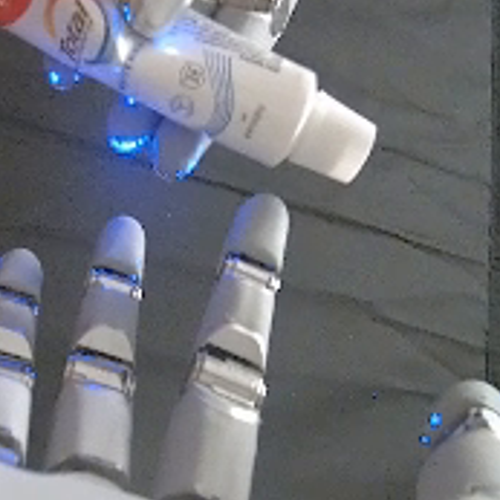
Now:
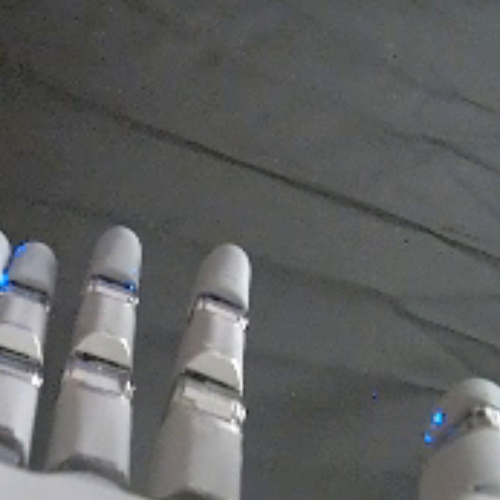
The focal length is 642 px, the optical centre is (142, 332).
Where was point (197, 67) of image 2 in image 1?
hidden
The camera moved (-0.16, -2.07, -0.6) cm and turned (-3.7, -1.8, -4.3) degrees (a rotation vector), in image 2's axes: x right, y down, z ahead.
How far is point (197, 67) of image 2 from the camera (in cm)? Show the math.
In image 1: hidden, so can't triangulate
Depth ≈ 63.6 cm
